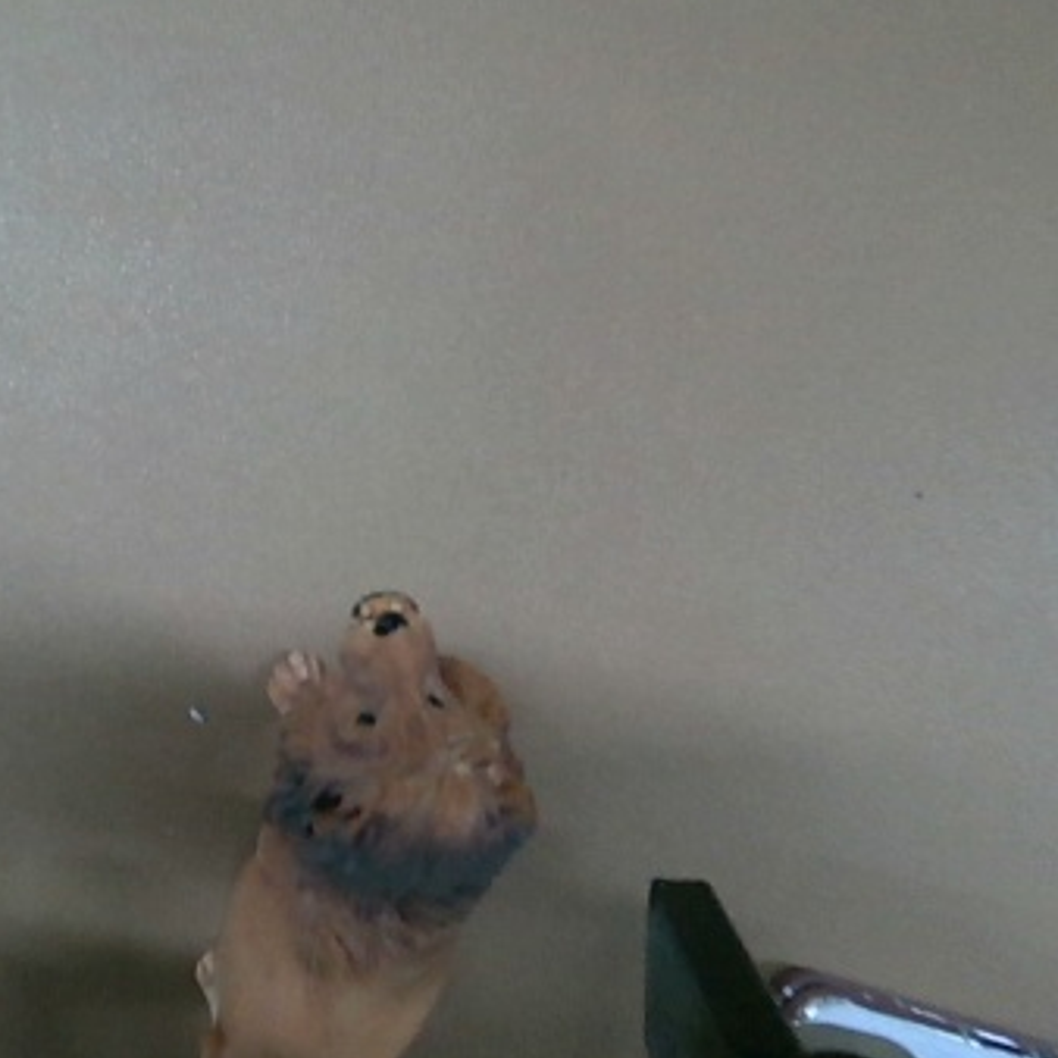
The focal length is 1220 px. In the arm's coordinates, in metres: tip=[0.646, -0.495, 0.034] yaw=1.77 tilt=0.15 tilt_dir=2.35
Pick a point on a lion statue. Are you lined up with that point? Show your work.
Lion statue: at (355, 893)
Where the gripper would land: (291, 893)
Error right in the picture ≈ 0.008 m
Error up in the picture ≈ 0.001 m
Picture right, in the arm's axes = (cos(yaw), sin(yaw)) = (cos(1.77), sin(1.77)) = (-0.198, 0.980)
Picture up, in the arm's axes = (-sin(yaw), cos(yaw)) = (-0.980, -0.198)
Move = error right · picture right + error up · picture up = 0.008 · (-0.198, 0.980) + 0.001 · (-0.980, -0.198) = (-0.003, 0.008) m
New position = tip + move = (0.646, -0.495) + (-0.003, 0.008) = (0.643, -0.487) m
Distance to move = √((-0.003)² + 0.008²) = 0.009 m
Lined up (within 0.02 m)? 0.009 < 0.02, so yes
